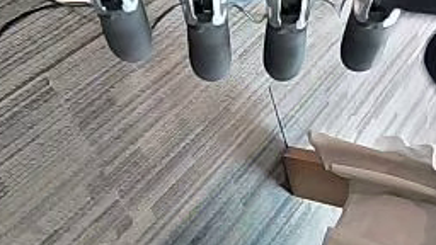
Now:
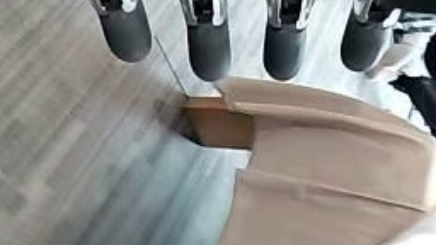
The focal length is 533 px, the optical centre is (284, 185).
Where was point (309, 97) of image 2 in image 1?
[402, 166]
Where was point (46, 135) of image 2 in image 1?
[161, 165]
